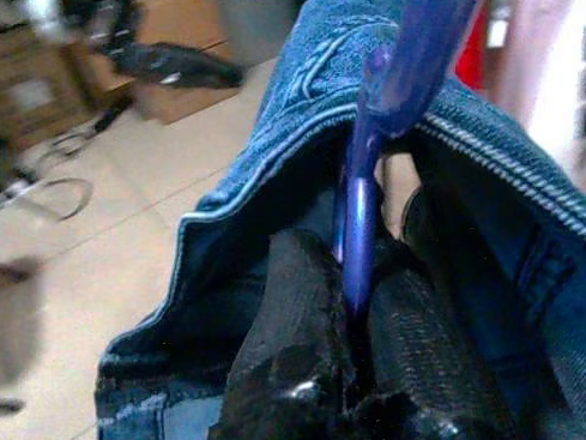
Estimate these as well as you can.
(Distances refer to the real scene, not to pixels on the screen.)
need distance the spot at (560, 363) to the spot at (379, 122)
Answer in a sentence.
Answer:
A string stretched from the spot at (560, 363) to the spot at (379, 122) would measure 2.6 in.
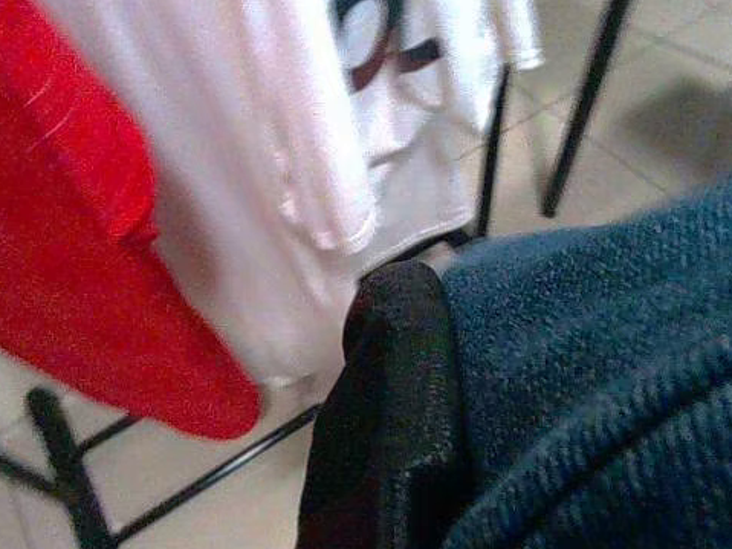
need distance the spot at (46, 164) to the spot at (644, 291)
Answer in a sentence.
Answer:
A string stretched from the spot at (46, 164) to the spot at (644, 291) would measure 12.7 in.
